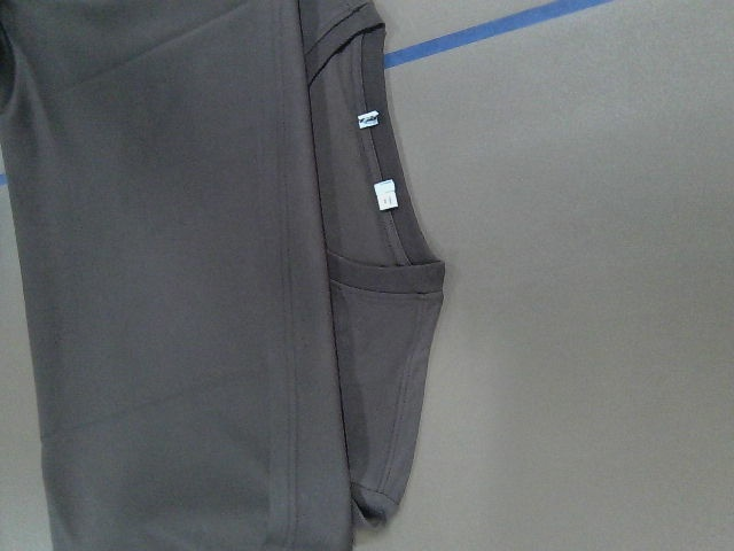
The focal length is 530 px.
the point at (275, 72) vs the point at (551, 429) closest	the point at (551, 429)
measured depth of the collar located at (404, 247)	34 centimeters
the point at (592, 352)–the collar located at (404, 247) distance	13 centimeters
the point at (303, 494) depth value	35 centimeters
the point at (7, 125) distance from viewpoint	47 centimeters
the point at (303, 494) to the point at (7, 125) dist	41 centimeters
